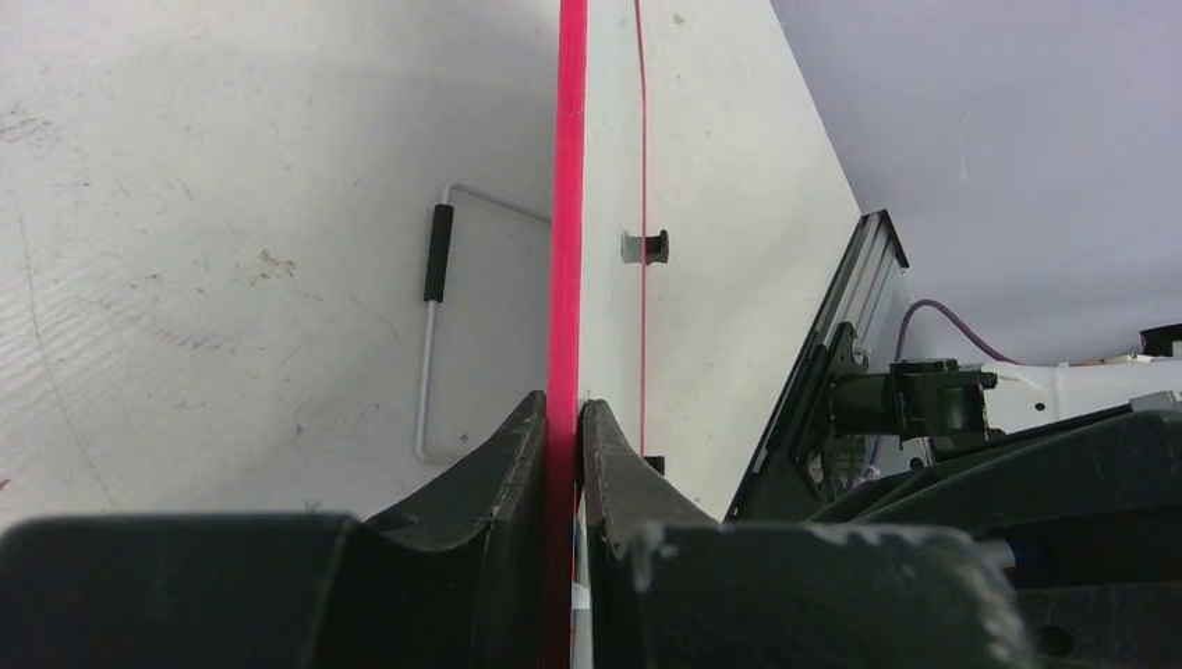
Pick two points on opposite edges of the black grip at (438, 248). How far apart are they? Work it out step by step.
True size: about 5.3 cm
Opposite edges: (433, 299), (444, 204)
Size in pixels = sqrt((444 - 433)^2 + (299 - 204)^2) = 96 px
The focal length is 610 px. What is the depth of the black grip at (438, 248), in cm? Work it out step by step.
Distance from the camera = focal length * true size / size in pixels = 610 * 5.3 / 96 = 33.7 cm
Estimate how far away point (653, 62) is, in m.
0.478
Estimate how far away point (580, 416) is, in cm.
13.2
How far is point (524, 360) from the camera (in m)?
0.363
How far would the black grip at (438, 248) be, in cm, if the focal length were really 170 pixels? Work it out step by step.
Distance from the camera = focal length * true size / size in pixels = 170 * 5.3 / 96 = 9.4 cm
